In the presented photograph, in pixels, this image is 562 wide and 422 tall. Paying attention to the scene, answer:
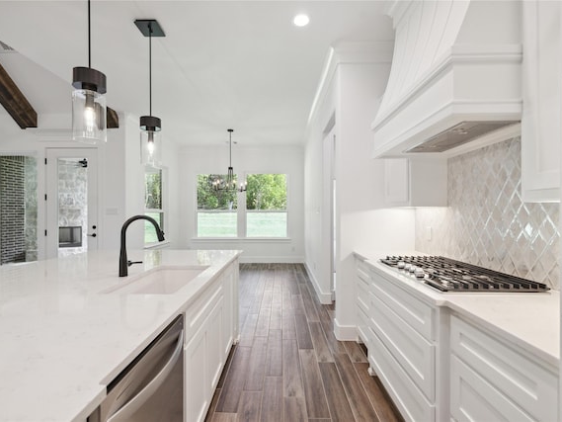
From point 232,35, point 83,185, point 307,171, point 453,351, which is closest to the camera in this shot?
point 453,351

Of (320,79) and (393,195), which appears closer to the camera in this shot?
(393,195)

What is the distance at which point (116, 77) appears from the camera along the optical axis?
145 inches

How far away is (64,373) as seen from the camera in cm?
69

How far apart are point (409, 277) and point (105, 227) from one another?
4.81 meters

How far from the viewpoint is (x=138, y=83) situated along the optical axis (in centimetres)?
384

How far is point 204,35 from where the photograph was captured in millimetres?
2747

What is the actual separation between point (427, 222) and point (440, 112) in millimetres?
1577

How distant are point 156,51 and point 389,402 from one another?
144 inches

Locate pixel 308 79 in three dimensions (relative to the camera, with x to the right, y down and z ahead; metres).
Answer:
(0.34, -1.60, 3.69)

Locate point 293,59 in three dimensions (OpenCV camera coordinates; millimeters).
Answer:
(137, -1602, 3209)

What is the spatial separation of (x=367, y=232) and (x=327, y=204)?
1.30 meters

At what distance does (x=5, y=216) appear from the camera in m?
5.09

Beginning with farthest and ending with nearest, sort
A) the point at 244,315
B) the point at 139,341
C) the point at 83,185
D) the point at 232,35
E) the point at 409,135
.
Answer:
the point at 83,185, the point at 244,315, the point at 232,35, the point at 409,135, the point at 139,341

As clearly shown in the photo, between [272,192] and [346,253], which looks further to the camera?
[272,192]

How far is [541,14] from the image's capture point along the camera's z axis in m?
1.23

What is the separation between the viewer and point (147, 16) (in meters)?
2.48

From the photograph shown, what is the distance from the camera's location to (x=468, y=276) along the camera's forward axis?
1.70m

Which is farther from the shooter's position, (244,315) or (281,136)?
(281,136)

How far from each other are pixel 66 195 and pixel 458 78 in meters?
5.73

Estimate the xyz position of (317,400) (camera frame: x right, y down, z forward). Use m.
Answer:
(0.25, 1.28, 2.04)

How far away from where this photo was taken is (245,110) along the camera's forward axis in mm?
4808

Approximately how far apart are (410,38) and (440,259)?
5.34 ft
